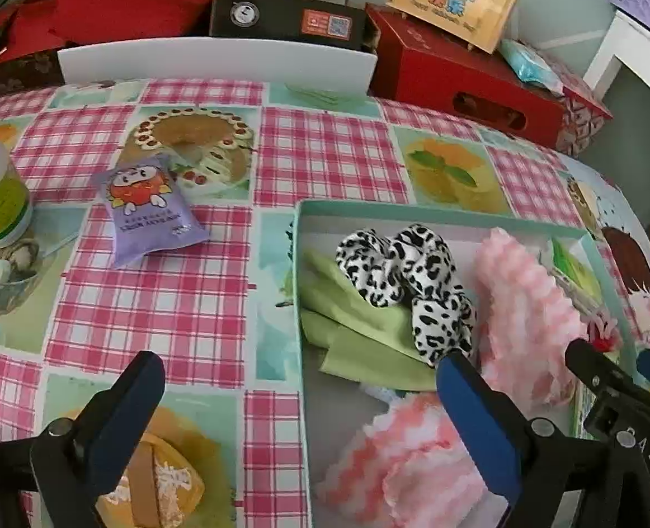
Tell me how far into the scene the green cloth at (356, 323) sits, measured from the camera.
Answer:
around 17.3cm
The spot at pixel (423, 35) to the spot at pixel (431, 470), how far?
Answer:
around 54.9cm
Quick check: how far is the spot at pixel (361, 183) from the spot at pixel (552, 314)?
Answer:
around 17.7cm
Distance from camera: which is greater, the pink-white fluffy cloth at (523, 306) or the dark box at (288, 18)?
Answer:
the dark box
